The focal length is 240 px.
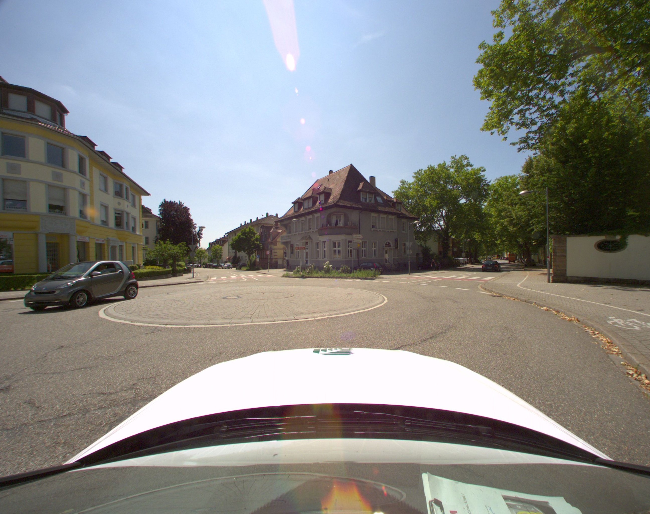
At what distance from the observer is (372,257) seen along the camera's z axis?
3331 centimetres

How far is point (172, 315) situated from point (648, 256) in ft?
68.1

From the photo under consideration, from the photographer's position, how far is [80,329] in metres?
5.20

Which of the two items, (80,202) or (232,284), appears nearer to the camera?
(232,284)

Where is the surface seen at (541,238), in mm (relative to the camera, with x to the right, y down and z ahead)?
(21323, -1707, 24495)

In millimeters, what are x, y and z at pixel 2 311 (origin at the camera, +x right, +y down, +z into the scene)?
(-10472, 1765, 7779)

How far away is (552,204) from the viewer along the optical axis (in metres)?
15.3

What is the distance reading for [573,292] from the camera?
10.2 meters

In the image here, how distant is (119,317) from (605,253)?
2167 centimetres

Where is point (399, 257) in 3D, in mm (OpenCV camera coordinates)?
(11172, 295, 39128)

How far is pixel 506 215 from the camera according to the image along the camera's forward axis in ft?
77.0

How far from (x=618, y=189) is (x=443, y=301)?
1292cm

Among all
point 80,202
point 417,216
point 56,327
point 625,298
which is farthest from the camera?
point 417,216

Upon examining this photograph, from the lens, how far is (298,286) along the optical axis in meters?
15.2

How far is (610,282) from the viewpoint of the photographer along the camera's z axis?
13.1m

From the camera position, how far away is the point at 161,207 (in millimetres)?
46144

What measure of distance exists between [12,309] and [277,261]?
132 ft

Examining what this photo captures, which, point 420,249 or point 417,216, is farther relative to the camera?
point 417,216

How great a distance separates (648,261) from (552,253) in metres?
3.53

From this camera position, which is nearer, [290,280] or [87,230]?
[290,280]

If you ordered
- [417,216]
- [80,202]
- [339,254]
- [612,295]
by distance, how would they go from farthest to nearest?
[417,216], [339,254], [80,202], [612,295]

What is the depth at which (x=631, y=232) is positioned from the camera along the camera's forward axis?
12.5 m

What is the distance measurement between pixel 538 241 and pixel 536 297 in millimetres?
20927
